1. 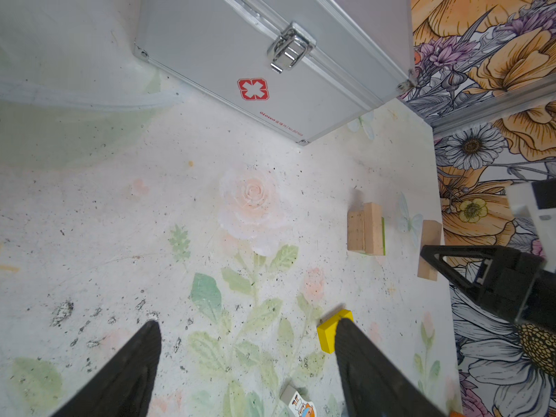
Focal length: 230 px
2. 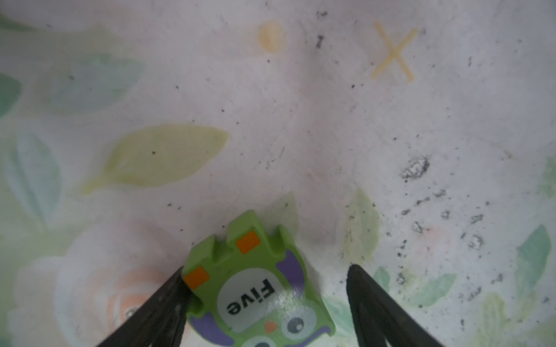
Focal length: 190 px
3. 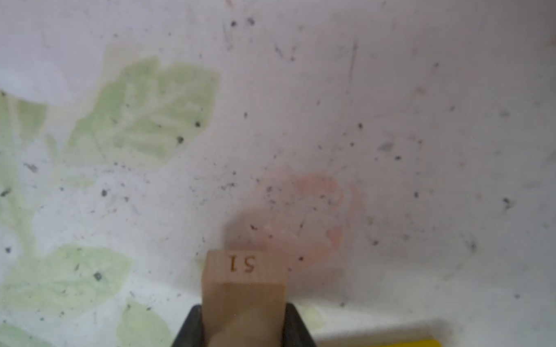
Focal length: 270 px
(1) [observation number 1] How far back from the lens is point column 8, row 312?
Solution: 0.152 metres
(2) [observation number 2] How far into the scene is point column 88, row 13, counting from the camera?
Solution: 0.076 metres
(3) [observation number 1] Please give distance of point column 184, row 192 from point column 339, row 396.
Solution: 0.335 metres
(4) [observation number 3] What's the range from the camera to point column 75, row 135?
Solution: 0.082 metres
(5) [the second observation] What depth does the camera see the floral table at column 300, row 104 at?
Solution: 0.095 metres
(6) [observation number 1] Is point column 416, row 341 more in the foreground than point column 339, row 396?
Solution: no
